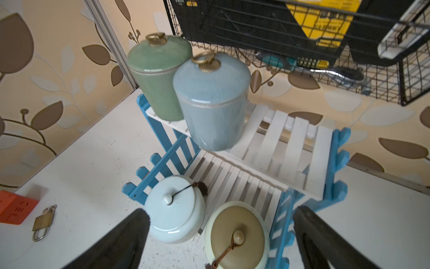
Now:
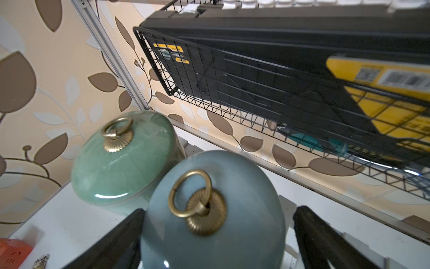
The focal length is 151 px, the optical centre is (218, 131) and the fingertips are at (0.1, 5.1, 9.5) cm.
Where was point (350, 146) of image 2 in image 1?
[298, 60]
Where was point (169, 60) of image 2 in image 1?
[182, 5]
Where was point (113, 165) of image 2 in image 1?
[158, 52]
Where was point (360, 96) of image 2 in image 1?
[294, 10]
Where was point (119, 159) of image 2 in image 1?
[161, 50]
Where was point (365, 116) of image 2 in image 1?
[298, 25]
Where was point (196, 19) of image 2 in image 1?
out of view
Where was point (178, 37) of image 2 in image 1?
out of view
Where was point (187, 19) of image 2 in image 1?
out of view
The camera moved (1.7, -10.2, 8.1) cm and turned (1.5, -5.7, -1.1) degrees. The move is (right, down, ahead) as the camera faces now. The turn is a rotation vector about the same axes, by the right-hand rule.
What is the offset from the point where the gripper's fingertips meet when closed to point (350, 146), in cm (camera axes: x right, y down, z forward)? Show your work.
In image 1: (298, 60)
Lens distortion: small, but non-square pixels can throw off triangulation
Depth ≈ 12.9 cm
Right of the camera = (x - centre x) × depth / focal length = (350 - 218) × 12.9 / 151 = 11.3 cm
Down from the camera = (y - centre y) × depth / focal length = (146 - 131) × 12.9 / 151 = 1.3 cm
From the fingertips = (right, down, depth) - fingertips = (11.3, 1.3, 12.9) - (0.1, 5.1, 9.5) = (11.2, -3.8, 3.4) cm
If I closed now, would that point be between the fingertips? no
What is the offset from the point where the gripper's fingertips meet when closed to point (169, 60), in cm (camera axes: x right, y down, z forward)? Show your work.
In image 1: (182, 5)
Lens distortion: small, but non-square pixels can throw off triangulation
Depth ≈ 15.3 cm
Right of the camera ≈ -5.0 cm
Down from the camera ≈ -6.7 cm
From the fingertips = (right, down, depth) - fingertips = (-5.0, -6.7, 15.3) - (0.1, 5.1, 9.5) = (-5.1, -11.8, 5.8) cm
If I closed now, would that point be between the fingertips? no
